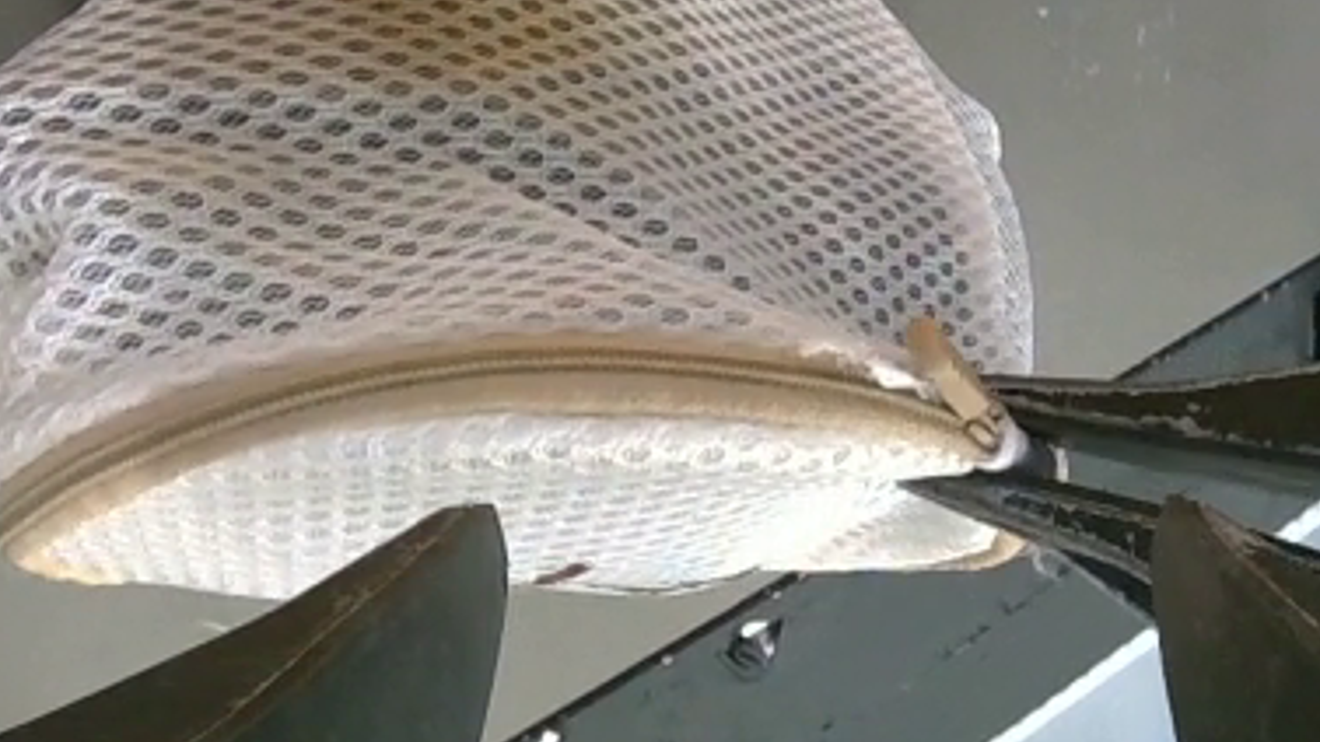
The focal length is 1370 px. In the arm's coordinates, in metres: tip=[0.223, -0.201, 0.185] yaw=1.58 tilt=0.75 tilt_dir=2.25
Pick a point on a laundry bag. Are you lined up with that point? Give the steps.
Laundry bag: at (621, 239)
Spot straight below the gripper: (655, 414)
Gap right in the picture ≈ 0.008 m (measured in the arm's xy plane; from this camera angle, the point appears left of the landing spot)
Gap up in the picture ≈ 0.016 m
Picture right, in the arm's axes = (cos(yaw), sin(yaw)) = (cos(1.58), sin(1.58)) = (-0.009, 1.000)
Picture up, in the arm's axes = (-sin(yaw), cos(yaw)) = (-1.000, -0.009)
Move = gap right * picture right + gap up * picture up = 0.008 * (-0.009, 1.000) + 0.016 * (-1.000, -0.009) = (-0.016, 0.008) m
Goal = tip + move = (0.223, -0.201) + (-0.016, 0.008) = (0.207, -0.193) m
Length of the move = sqrt((-0.016)^2 + 0.008^2) = 0.018 m
Lined up (within 0.02 m)? 0.018 < 0.02, so yes
